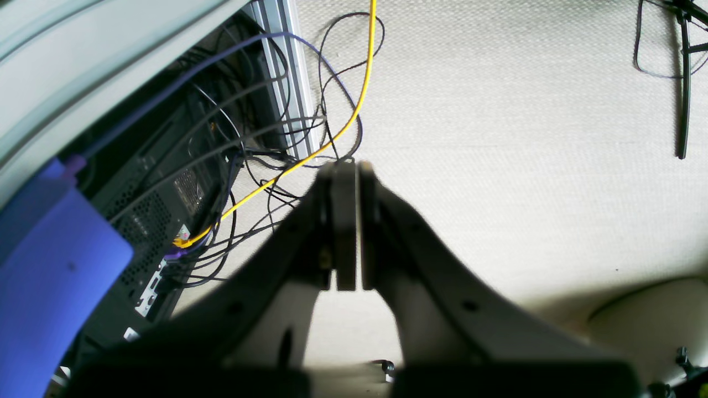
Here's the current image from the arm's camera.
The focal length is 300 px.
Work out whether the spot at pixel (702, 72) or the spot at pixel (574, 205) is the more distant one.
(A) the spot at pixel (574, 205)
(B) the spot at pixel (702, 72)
A
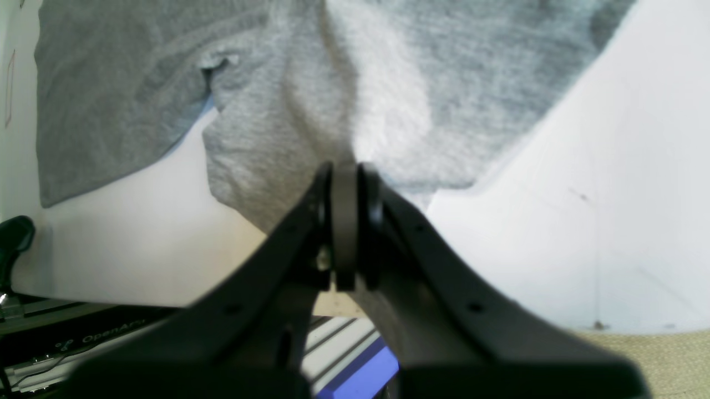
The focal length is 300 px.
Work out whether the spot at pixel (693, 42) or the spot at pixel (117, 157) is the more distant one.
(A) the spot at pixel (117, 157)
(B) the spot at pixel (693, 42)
A
